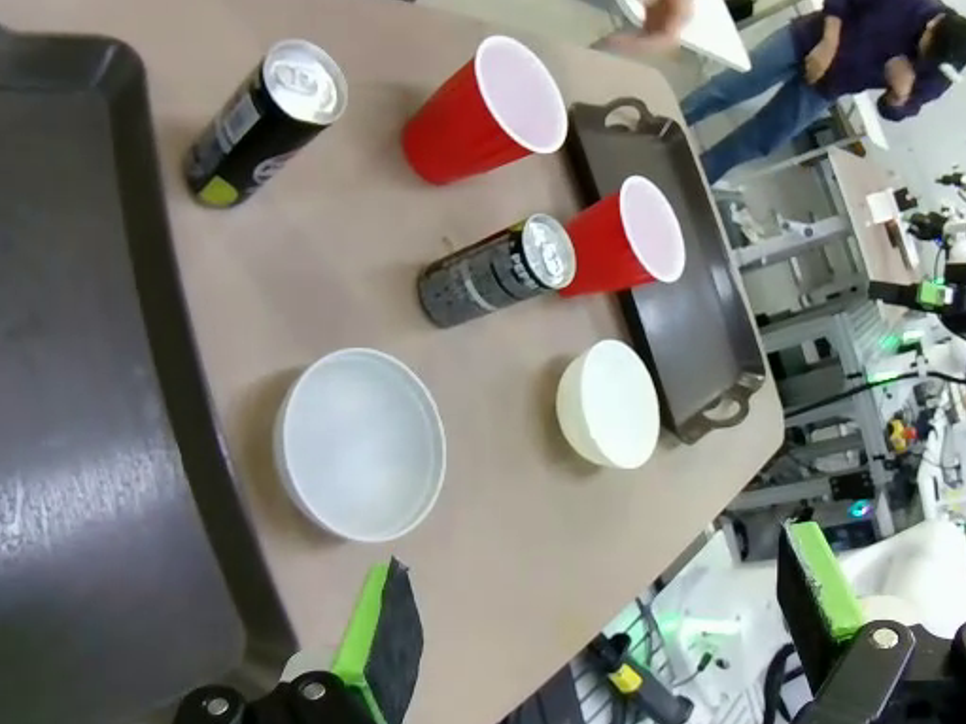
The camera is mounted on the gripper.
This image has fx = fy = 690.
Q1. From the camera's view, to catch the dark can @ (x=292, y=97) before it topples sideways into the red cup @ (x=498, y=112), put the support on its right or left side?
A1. right

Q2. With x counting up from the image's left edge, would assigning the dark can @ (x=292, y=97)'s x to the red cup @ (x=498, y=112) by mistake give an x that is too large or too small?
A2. too small

